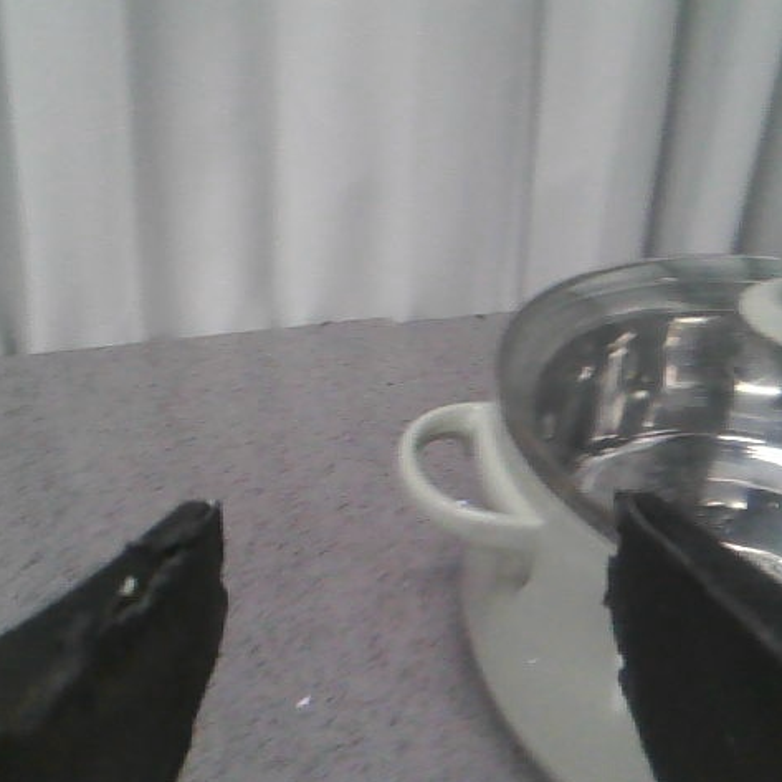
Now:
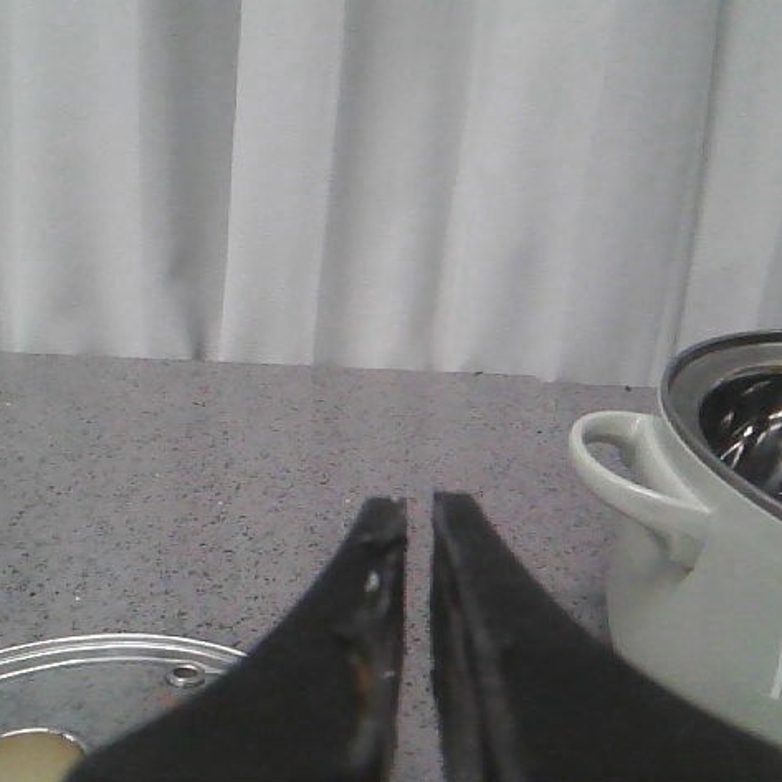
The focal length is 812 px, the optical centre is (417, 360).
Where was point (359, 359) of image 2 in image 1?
[196, 326]
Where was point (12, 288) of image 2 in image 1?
out of view
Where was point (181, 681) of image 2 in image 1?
out of view
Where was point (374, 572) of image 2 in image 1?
on the gripper
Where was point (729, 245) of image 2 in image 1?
[564, 157]
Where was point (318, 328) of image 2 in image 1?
[140, 301]
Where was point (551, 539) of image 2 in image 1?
[410, 510]
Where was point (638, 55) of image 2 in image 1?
out of view
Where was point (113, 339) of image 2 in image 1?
out of view
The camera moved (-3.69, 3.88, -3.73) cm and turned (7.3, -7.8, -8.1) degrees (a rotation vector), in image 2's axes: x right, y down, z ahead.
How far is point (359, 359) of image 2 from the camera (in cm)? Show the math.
Match in image 1: (196, 326)
Lens distortion: small
With the camera's turn undone = (196, 326) rotated by (-7.3, 7.8, 8.1) degrees = (310, 407)
Shift in x = 310 - 359 = -49 px
Pixels from centre = 310 - 417 = -107 px
Depth = (focal length * move right - pixels from centre * move ahead) / shift = (812 * (-3.69) - (-107) * (-3.73)) / (-49) = (-2996.28 - 399.11) / (-49) = -3395.39 / (-49) = 69.3 cm
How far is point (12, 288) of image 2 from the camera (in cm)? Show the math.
Match in image 1: out of view, so can't triangulate
Depth ≈ 64.5 cm
